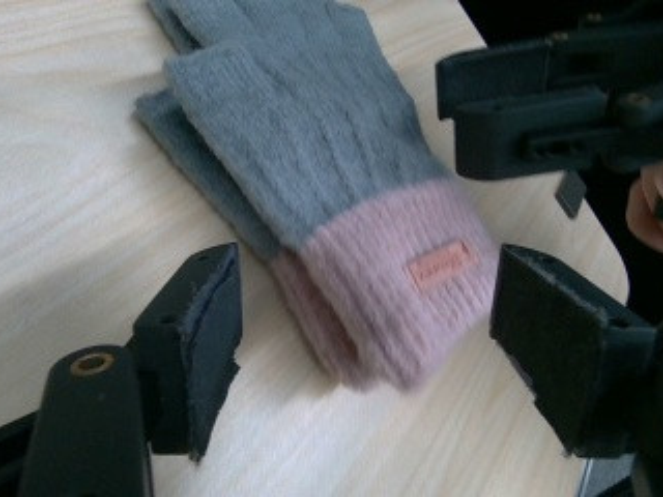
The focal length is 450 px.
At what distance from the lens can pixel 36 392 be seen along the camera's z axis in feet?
0.345

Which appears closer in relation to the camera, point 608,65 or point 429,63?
point 608,65

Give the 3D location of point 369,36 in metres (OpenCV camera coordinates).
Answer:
(0.018, -0.098, 0.206)

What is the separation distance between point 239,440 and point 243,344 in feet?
0.089

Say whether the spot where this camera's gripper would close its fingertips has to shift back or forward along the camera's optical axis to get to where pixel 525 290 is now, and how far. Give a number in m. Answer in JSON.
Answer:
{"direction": "back", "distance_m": 0.024}

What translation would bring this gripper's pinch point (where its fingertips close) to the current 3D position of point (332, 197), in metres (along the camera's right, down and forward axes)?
(-0.009, -0.025, 0.045)

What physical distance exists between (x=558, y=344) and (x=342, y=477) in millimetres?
93

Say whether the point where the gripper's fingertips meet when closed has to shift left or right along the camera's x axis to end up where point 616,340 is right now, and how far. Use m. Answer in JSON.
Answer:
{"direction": "right", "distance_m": 0.034}

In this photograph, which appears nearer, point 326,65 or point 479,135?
point 479,135

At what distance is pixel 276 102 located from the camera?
16.0 centimetres

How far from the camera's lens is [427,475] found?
16.3 centimetres

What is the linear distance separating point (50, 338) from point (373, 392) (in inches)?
4.05

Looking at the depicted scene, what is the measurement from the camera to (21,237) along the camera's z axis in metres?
0.113

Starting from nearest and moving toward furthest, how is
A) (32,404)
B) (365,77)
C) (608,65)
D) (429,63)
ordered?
1. (32,404)
2. (608,65)
3. (365,77)
4. (429,63)

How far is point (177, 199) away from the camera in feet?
0.463

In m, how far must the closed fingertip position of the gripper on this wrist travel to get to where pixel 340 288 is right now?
0.028

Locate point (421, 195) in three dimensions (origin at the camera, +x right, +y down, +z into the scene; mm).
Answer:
(35, -20, 174)

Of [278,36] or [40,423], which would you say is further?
[278,36]

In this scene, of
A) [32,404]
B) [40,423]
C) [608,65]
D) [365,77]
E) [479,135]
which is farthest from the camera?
[365,77]

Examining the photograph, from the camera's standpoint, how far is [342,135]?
0.175 metres

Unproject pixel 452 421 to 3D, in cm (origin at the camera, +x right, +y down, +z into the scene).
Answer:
(4.8, 6.9, 17.9)

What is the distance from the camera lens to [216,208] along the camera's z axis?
0.146m

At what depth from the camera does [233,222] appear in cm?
14.5

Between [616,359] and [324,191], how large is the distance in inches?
4.24

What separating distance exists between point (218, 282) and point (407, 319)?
7.3 centimetres

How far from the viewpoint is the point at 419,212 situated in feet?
0.552

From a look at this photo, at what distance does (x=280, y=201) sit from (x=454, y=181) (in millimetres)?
86
